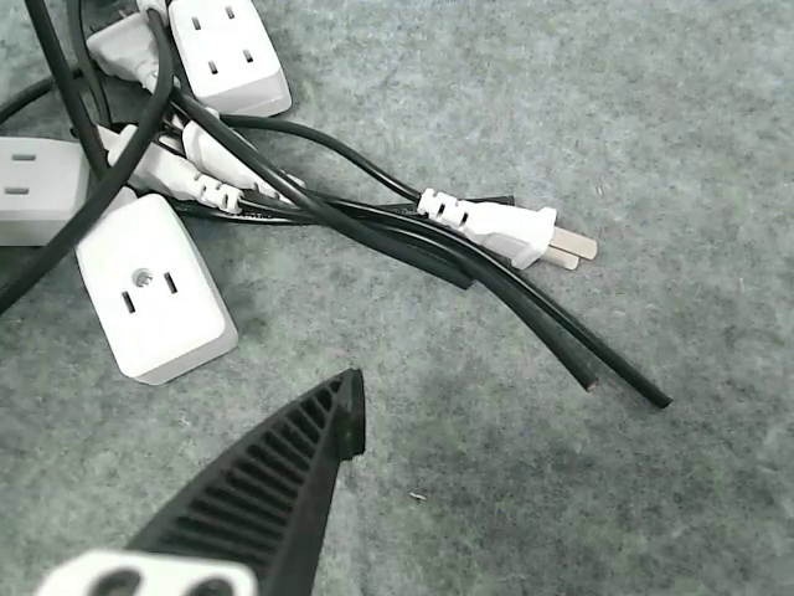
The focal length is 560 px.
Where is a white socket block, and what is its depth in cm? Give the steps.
Position in the image: (154, 291)
Edge pixels: (112, 212), (189, 370)
Span in the image = sqrt((189 - 112)^2 + (370 - 212)^2) = 176 px
Real span: about 5.1 cm
Depth = focal length * real span / span in the image = 560 * 5.1 / 176 = 16.2 cm
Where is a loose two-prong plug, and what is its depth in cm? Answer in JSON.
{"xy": [510, 231], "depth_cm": 16.6}
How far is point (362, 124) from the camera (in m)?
0.200
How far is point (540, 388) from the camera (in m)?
0.164
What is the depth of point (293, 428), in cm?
10.3
